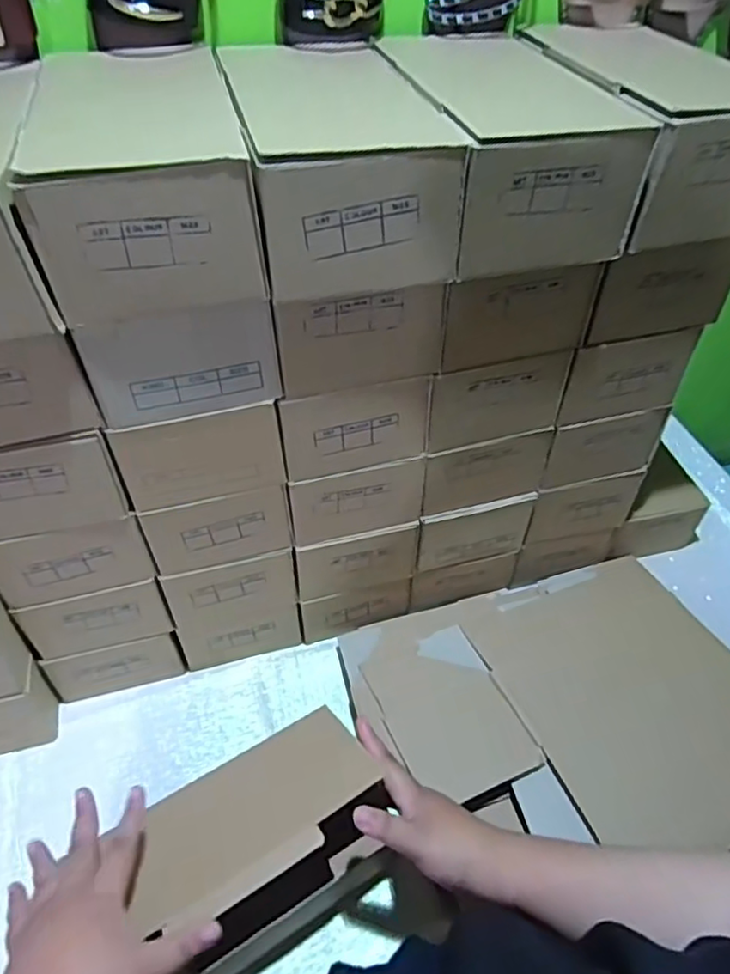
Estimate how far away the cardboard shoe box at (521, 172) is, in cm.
54.8
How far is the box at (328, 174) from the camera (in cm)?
52.3
